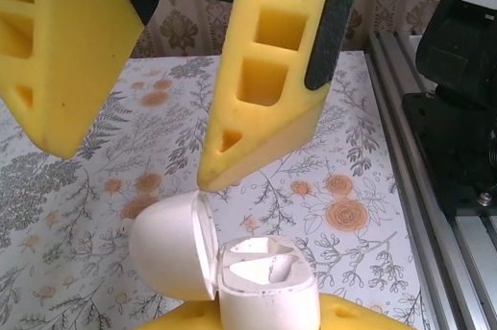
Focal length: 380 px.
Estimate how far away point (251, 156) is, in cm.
8.9
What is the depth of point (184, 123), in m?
0.483
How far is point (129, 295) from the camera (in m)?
0.306
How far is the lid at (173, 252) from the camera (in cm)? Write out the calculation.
Actual span ≈ 2.0 cm
Edge pixels: (173, 196), (173, 297)
Span in the image = 297 - 196 = 101 px
Depth = focal length × actual span / span in the image = 380 × 2.0 / 101 = 7.5 cm
